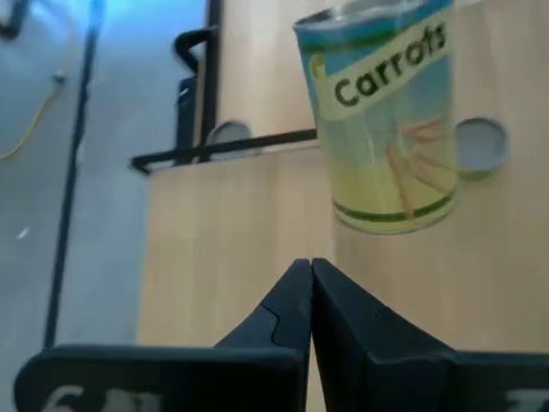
deeper object, the spot at pixel [364, 80] vs the spot at pixel [38, 137]: the spot at pixel [38, 137]
deeper object, the spot at pixel [124, 298] vs the held can at [387, 127]: the spot at pixel [124, 298]
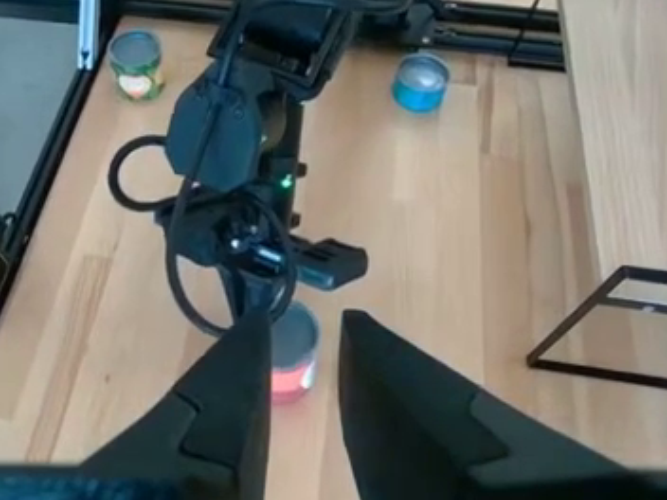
deeper object, the spot at pixel [182, 249] vs the table at [65, 319]: the table at [65, 319]
deeper object, the spot at pixel [590, 199] vs the spot at pixel [419, 381]: the spot at pixel [590, 199]
